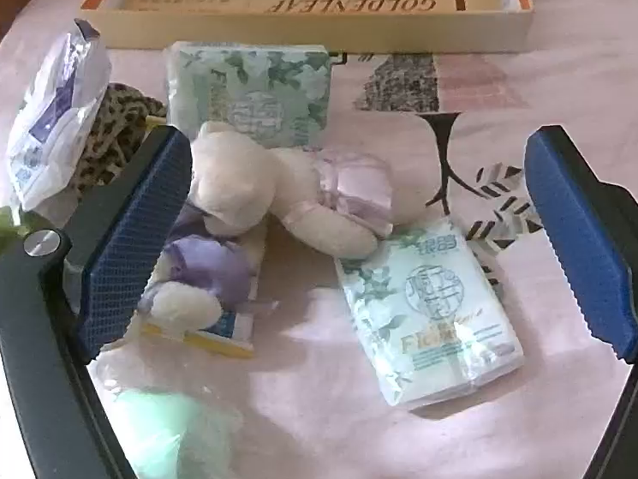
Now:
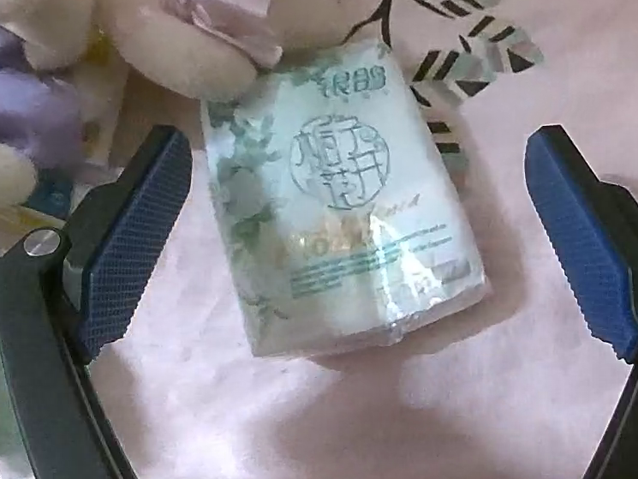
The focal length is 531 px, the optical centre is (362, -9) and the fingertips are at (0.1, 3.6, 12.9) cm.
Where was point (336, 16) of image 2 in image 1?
[417, 200]
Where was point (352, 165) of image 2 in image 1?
[441, 294]
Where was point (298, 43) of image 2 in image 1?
[398, 220]
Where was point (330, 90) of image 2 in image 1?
[423, 250]
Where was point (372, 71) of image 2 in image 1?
[448, 237]
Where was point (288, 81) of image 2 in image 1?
[396, 245]
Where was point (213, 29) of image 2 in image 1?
[349, 214]
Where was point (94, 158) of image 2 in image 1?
[251, 294]
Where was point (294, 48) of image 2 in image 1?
[397, 224]
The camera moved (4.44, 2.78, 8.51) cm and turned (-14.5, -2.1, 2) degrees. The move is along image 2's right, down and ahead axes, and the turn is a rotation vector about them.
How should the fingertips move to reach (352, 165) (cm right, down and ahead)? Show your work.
In image 1: (441, 294)
Lens distortion: too large to triangulate
Estimated depth ≈ 12.2 cm
Right of the camera ≈ -0.2 cm
Down from the camera ≈ 4.2 cm
Offset = (right, down, depth) − fingertips = (-0.2, 4.2, 12.2) − (0.1, 3.6, 12.9) = (-0.3, 0.6, -0.7) cm
Is that point where the fingertips would close? yes
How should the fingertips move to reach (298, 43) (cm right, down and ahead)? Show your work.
In image 1: (398, 220)
Lens distortion: significant, but it mostly cancels in the depth
With the camera's turn undone = (398, 220) rotated by (14.5, 2.1, -2) degrees = (420, 72)
Parallax in x = 420 − 298 = 122 px
Pixels from centre = 420 − 362 = 58 px
Depth = (focal length × move right − pixels from centre × move ahead) ÷ parallax = (531 × 4.44 − 58 × 8.51) ÷ 122 = (2357.64 − 493.58) ÷ 122 = 1864.06 ÷ 122 = 15.3 cm
Right of the camera = (x − centre x) × depth ÷ focal length = (298 − 362) × 15.3 ÷ 531 = -1.8 cm
Down from the camera = (y − centre y) × depth ÷ focal length = (43 − (-9)) × 15.3 ÷ 531 = 1.5 cm
Offset = (right, down, depth) − fingertips = (-1.8, 1.5, 15.3) − (0.1, 3.6, 12.9) = (-1.9, -2.1, 2.4) cm
Is that point where the fingertips would close? no
